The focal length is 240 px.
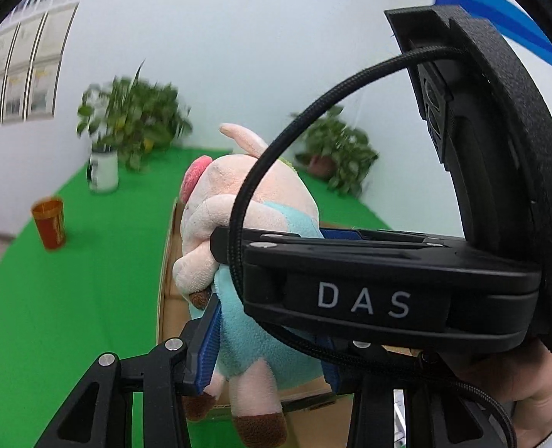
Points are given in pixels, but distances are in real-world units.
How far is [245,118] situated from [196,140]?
249 mm

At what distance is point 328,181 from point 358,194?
0.174 meters

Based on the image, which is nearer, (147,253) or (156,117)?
(147,253)

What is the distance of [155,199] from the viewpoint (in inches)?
23.26

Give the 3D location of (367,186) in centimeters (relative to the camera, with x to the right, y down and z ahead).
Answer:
(45.4, -19.0, 111.4)

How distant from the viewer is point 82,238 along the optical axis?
372 millimetres

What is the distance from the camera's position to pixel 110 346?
0.231 m

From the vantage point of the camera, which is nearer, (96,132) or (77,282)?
(77,282)

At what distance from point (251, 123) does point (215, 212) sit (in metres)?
1.031

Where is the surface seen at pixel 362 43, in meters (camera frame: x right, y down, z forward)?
(0.451, -0.940, 0.903)

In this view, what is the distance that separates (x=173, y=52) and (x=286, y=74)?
52.7 cm

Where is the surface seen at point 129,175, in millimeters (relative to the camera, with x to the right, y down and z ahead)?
(-480, -165, 661)

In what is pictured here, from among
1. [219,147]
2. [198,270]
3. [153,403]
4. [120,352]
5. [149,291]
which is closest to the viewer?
[153,403]

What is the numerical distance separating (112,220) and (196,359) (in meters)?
0.520

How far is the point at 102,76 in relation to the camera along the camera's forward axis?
2.287 feet

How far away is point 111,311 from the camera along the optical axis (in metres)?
0.276

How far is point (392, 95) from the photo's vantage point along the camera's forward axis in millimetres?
952

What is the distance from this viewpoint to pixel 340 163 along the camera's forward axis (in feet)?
3.273

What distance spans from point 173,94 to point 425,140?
3.446 ft

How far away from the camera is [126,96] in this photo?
2.229 ft

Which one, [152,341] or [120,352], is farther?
[152,341]

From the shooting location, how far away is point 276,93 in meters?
0.986

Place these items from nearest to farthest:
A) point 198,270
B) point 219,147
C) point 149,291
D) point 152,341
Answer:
1. point 198,270
2. point 152,341
3. point 149,291
4. point 219,147
